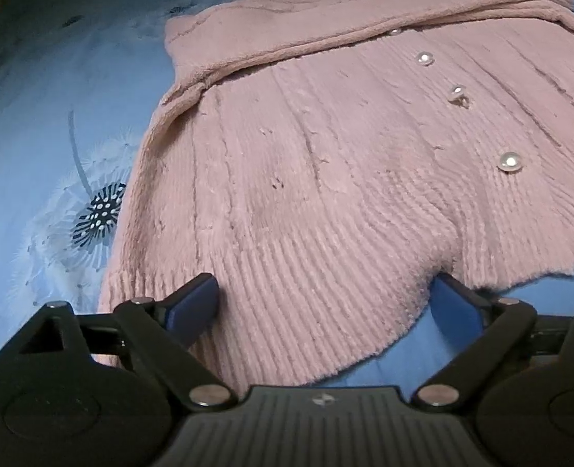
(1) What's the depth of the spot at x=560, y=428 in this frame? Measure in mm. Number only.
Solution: 45
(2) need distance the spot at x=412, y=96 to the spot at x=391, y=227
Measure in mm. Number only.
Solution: 112
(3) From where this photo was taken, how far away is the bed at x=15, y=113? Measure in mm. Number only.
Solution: 409
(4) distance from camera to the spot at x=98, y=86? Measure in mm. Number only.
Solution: 379
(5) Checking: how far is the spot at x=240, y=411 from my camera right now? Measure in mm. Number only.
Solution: 61
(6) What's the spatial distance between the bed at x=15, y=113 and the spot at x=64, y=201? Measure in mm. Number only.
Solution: 288
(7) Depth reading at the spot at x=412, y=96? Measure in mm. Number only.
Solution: 229
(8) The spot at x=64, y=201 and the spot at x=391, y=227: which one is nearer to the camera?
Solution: spot at x=391, y=227
